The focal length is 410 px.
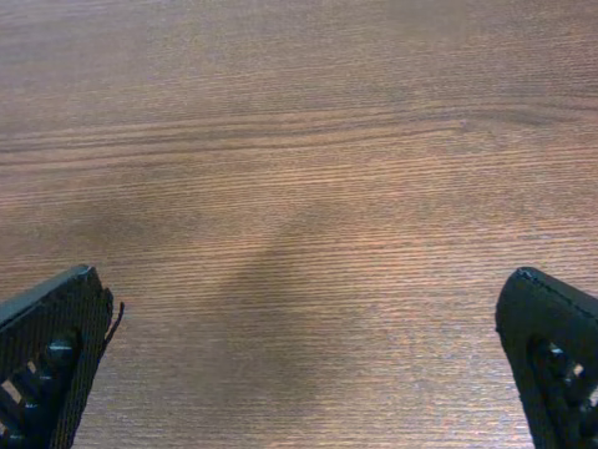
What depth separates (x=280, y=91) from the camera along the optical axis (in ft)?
1.037

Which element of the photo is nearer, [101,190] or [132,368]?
[132,368]

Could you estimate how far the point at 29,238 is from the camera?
260 mm

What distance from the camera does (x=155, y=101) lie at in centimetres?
32.6

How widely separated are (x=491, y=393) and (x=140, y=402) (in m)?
0.166

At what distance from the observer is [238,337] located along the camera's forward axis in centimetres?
20.9

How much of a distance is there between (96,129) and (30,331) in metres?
0.281

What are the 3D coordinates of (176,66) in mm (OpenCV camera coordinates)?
(-106, -137, 350)

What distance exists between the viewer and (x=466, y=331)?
19.9cm

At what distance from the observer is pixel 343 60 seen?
0.330 meters

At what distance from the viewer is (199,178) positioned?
0.273 metres

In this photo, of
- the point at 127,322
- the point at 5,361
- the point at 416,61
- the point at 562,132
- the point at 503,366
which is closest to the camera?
the point at 5,361

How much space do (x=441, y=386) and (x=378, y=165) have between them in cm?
13.7

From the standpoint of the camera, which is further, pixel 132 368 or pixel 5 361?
pixel 132 368

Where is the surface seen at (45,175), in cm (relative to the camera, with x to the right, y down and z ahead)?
(-18.3, -3.6, 29.1)

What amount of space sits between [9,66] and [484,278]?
0.444m

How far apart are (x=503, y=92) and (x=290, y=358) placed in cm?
23.7

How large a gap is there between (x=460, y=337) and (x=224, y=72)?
0.883 ft

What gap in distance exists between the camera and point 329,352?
20.0 cm

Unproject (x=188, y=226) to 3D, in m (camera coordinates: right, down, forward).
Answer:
(-0.068, 0.001, 0.252)

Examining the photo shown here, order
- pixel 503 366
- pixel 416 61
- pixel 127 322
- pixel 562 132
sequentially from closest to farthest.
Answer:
pixel 503 366 < pixel 127 322 < pixel 562 132 < pixel 416 61

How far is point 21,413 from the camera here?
0.256 feet

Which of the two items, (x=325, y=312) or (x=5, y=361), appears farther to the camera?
(x=325, y=312)
